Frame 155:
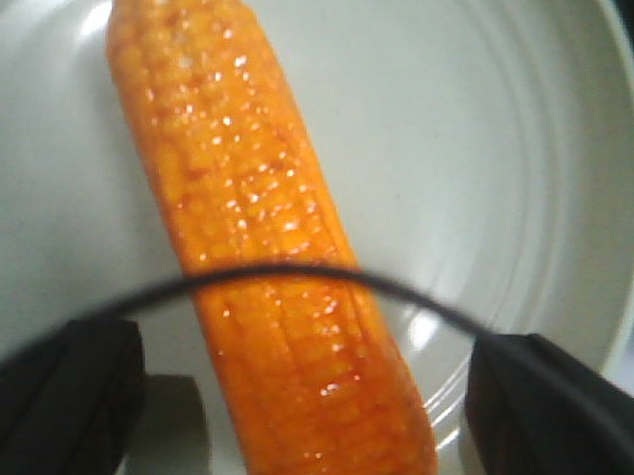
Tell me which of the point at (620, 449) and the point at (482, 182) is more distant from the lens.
the point at (482, 182)
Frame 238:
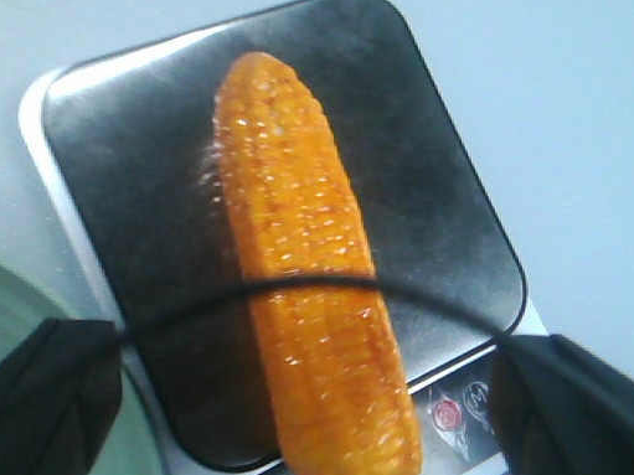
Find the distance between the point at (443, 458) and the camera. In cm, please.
Its depth is about 21.8 cm.
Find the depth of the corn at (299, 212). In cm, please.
I'd estimate 16.9 cm.
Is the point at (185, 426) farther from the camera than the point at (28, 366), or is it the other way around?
The point at (185, 426), by depth.
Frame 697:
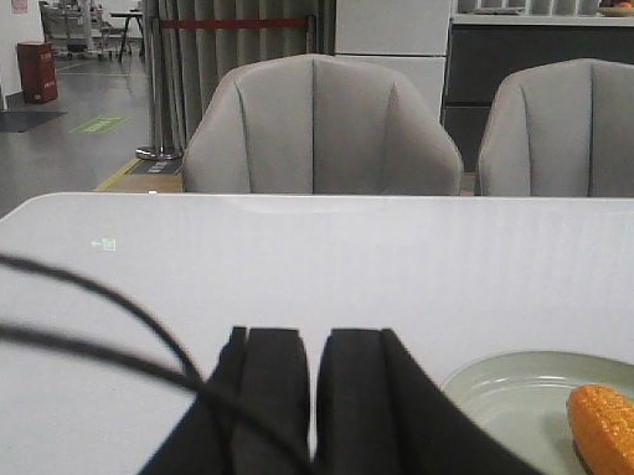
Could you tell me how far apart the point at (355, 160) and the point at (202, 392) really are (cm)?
About 107.2 cm apart.
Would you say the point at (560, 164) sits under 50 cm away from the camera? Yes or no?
No.
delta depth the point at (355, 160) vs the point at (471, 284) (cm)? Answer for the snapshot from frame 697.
I'd say 52.7 cm.
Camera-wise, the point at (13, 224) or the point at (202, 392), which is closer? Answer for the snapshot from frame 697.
It's the point at (202, 392).
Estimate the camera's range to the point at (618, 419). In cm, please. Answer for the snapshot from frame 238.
Depth: 7.9 cm.
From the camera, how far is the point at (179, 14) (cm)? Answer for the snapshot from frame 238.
I'd say 25.0 cm.
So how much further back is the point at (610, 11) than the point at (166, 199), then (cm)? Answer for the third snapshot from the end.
Roughly 2.7 cm farther from the camera.
